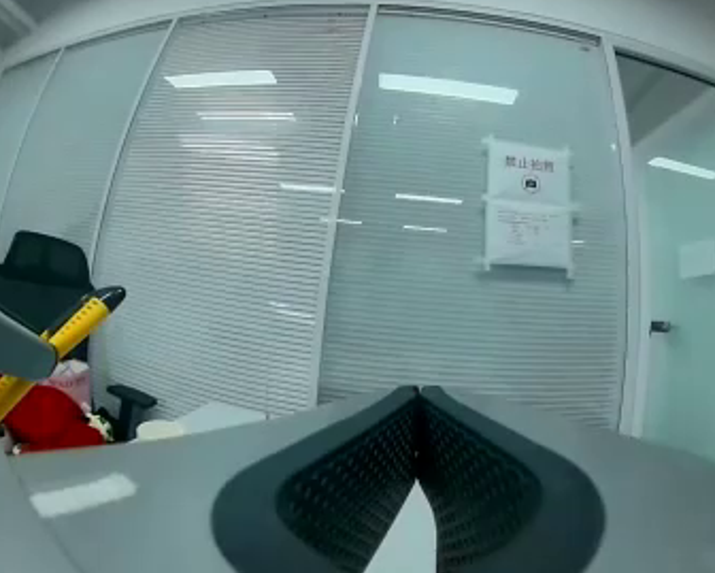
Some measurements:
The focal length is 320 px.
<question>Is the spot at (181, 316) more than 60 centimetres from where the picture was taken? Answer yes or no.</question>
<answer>yes</answer>
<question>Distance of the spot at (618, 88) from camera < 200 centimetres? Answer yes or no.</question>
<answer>yes</answer>
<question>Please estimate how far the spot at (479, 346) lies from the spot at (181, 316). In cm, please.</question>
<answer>roughly 106 centimetres</answer>
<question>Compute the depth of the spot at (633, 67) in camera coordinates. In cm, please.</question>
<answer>The spot at (633, 67) sits about 91 centimetres away.</answer>
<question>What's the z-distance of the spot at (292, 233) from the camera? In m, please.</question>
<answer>1.12 metres or so.</answer>
